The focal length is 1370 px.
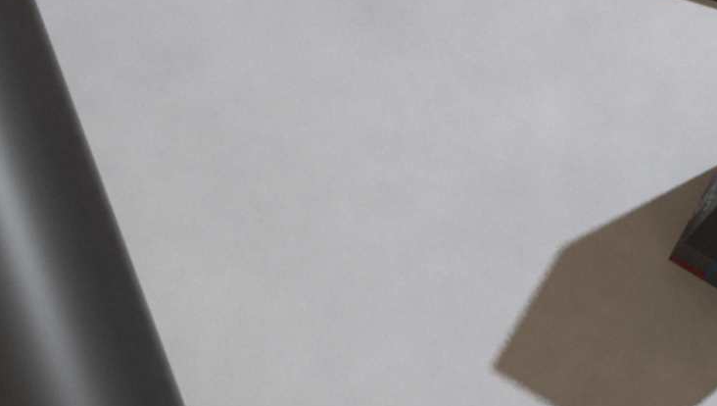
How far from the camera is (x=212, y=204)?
2.214 ft

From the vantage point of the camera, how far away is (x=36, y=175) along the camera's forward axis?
0.809 ft

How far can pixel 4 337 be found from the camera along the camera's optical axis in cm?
23.4

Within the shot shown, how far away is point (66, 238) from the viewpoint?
24.6 cm

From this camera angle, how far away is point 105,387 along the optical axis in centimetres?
24.1

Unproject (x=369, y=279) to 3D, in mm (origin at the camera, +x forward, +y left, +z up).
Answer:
(669, -6, -38)

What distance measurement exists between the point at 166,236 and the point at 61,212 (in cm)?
42.0

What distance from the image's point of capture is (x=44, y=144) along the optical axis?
0.824ft

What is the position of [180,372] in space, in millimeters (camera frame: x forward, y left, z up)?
(639, 83, -79)

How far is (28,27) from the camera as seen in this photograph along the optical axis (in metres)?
0.262

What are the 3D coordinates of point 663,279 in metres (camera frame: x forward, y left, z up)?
(0.688, -0.154, -0.039)

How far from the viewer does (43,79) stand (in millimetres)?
259

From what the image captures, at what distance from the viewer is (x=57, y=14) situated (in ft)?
2.317

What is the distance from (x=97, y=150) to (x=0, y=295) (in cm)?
45.0
